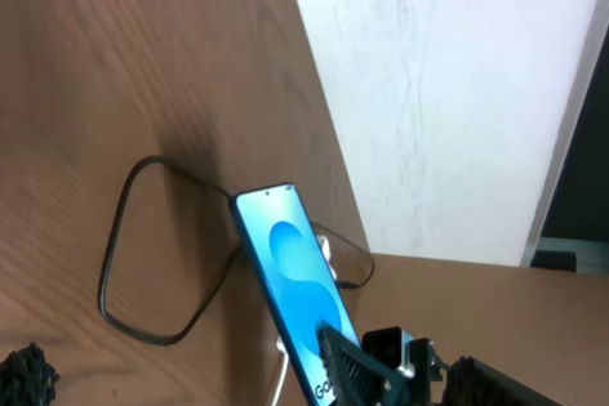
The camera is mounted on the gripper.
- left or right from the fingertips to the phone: Right
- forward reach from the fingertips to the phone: 202mm
